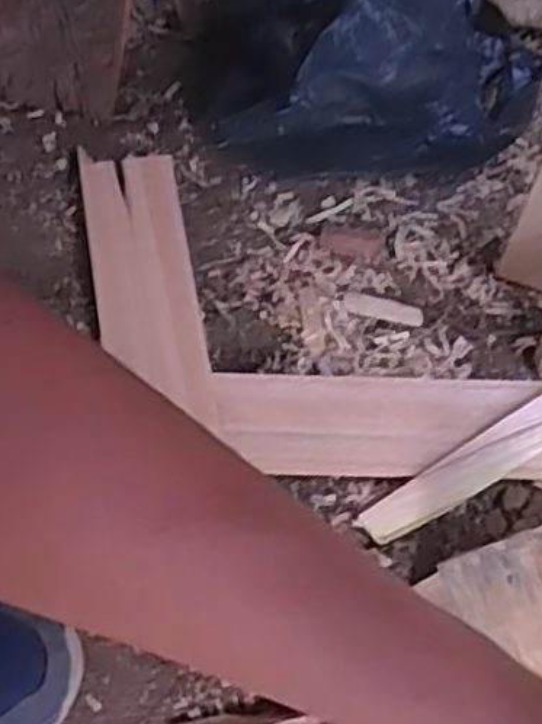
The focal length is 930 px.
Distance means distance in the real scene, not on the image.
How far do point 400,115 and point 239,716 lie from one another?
36.0 cm

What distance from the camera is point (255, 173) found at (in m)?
0.60

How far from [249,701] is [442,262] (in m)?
0.28

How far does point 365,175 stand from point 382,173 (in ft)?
0.04

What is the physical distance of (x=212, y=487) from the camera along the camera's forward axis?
277 millimetres

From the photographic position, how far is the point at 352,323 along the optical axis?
56.1 centimetres

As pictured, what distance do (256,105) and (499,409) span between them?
0.798ft

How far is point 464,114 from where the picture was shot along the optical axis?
22.30 inches

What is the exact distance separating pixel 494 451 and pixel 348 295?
0.13 metres

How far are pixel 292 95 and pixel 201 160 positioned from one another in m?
0.08

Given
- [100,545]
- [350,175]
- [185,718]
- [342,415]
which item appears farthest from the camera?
[350,175]

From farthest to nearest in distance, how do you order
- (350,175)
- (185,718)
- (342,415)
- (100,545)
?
(350,175) → (342,415) → (185,718) → (100,545)

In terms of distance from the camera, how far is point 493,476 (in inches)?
20.34

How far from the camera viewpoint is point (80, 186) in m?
0.60

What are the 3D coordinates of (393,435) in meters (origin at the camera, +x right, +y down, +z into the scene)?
(0.069, 0.041, 0.532)

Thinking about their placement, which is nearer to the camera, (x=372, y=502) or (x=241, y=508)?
(x=241, y=508)

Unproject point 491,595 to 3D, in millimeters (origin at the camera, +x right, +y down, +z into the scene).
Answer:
(91, 96, 390)

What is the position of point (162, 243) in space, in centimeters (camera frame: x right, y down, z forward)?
(-6.5, -7.1, 55.4)

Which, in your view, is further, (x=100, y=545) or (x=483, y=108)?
(x=483, y=108)

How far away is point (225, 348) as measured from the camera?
1.842ft

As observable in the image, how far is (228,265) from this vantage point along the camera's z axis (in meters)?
0.58

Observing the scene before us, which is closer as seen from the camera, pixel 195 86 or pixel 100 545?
pixel 100 545

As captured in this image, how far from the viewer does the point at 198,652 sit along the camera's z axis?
28.0 centimetres
